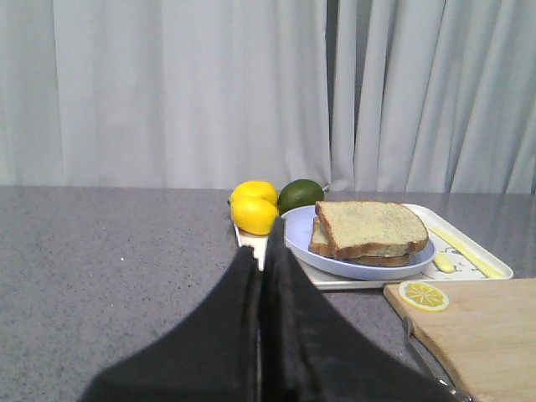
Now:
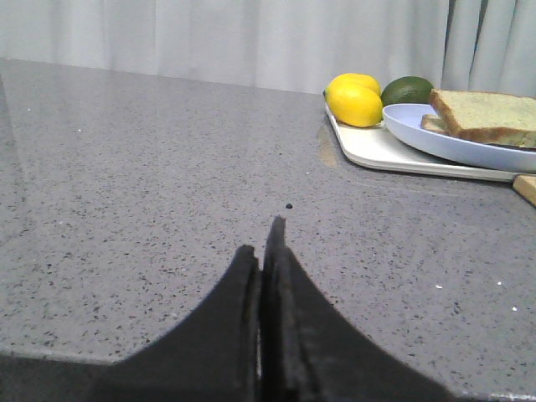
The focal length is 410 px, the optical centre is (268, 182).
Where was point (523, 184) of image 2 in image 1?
[388, 294]
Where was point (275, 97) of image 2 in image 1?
[186, 199]
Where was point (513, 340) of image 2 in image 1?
out of view
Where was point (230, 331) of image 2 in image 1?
on the gripper
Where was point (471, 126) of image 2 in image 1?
[345, 244]
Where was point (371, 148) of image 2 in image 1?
hidden
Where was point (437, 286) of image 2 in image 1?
out of view
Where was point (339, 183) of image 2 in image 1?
hidden
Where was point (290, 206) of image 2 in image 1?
hidden
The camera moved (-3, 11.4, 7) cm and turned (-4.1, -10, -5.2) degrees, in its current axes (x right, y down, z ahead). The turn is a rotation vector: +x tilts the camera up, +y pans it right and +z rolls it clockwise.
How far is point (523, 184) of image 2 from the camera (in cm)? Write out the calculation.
In image 1: (388, 294)
Lens distortion: small
Without the rotation = (388, 294) rotated by (4.1, 10, 5.2) degrees = (457, 284)
Disparity in y = 284 - 184 = 100 px
Pixels from centre = 284 - 182 = 102 px
Depth = (focal length * move down - pixels from centre * move ahead) / disparity = (410 * 11.4 - 102 * 7) / 100 = (4674 - 714) / 100 = 3960 / 100 = 39.6 cm
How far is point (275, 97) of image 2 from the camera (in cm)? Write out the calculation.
In image 1: (186, 199)
Lens distortion: small
Without the rotation = (186, 199) rotated by (4.1, 10, 5.2) degrees = (259, 165)
Disparity in y = 165 - 97 = 68 px
Pixels from centre = 165 - 182 = -17 px
Depth = (focal length * move down - pixels from centre * move ahead) / disparity = (410 * 11.4 - (-17) * 7) / 68 = (4674 - (-119)) / 68 = 4793 / 68 = 70.5 cm
